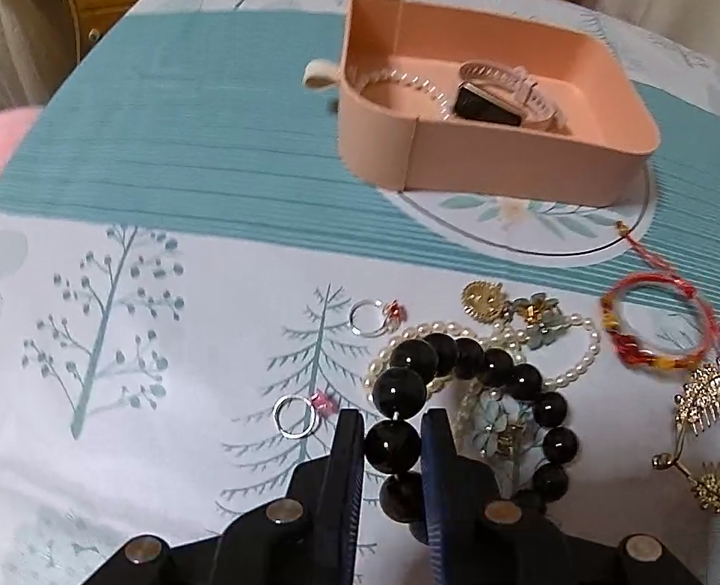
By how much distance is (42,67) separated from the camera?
899mm

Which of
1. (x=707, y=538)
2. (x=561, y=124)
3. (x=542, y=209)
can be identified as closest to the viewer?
(x=707, y=538)

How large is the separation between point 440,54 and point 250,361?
0.241m

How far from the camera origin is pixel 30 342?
183mm

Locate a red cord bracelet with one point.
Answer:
(659, 318)

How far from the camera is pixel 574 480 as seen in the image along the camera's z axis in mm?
164

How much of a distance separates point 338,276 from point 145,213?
0.109 meters

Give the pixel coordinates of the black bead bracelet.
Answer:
(469, 363)

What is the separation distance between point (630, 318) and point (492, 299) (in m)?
0.078

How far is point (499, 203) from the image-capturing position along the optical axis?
0.233 metres

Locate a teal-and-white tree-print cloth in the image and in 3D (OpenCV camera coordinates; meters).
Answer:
(146, 325), at (-0.095, 0.014, 0.190)

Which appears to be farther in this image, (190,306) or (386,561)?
(190,306)

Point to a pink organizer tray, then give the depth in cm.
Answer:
(507,152), 20.6 cm

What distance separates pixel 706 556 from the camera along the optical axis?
143 millimetres

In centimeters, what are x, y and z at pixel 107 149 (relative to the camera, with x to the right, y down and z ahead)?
(-15.6, -8.8, 24.4)

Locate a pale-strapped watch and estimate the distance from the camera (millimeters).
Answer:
(502, 84), 275 millimeters

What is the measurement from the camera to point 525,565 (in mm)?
58

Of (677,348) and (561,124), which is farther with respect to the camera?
(561,124)

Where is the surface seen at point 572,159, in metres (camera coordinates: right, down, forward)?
(0.105, -0.067, 0.205)

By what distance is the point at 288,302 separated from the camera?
0.652 ft

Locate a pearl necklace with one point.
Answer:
[581,343]

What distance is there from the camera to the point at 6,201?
8.84 inches

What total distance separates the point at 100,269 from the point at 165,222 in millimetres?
41
